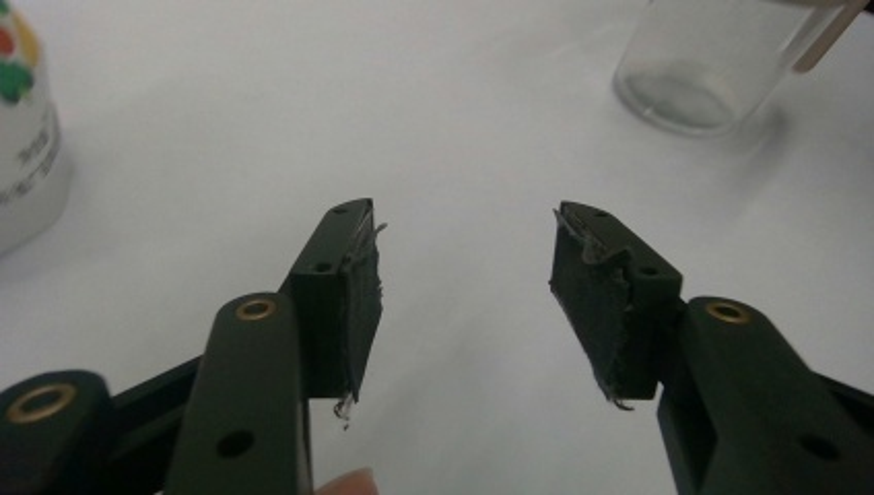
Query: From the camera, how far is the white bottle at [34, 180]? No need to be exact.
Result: roughly 16cm
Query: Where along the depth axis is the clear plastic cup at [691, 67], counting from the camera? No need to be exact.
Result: roughly 22cm
